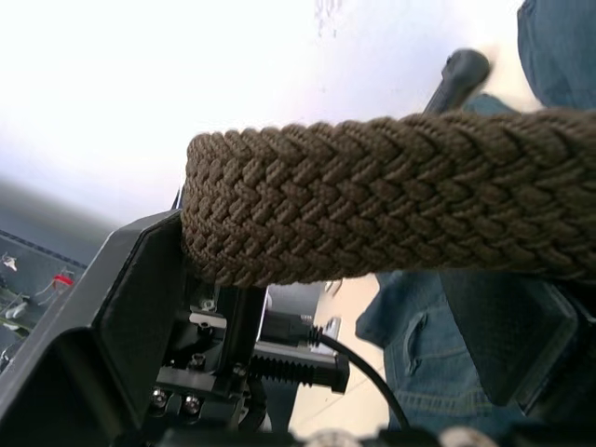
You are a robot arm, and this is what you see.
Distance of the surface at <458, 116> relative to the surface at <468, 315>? They're about 4.5 cm apart.
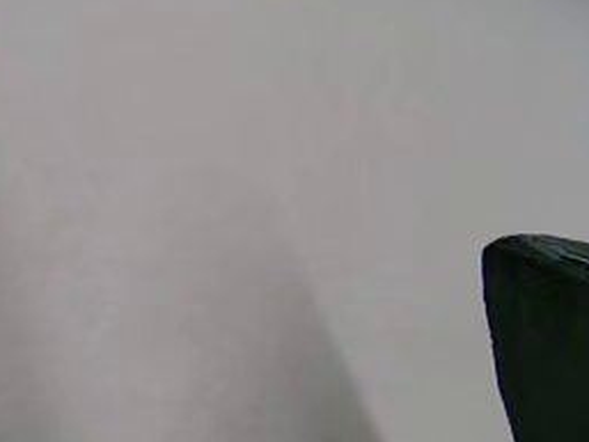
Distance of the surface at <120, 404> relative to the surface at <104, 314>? They're about 1.7 cm apart.
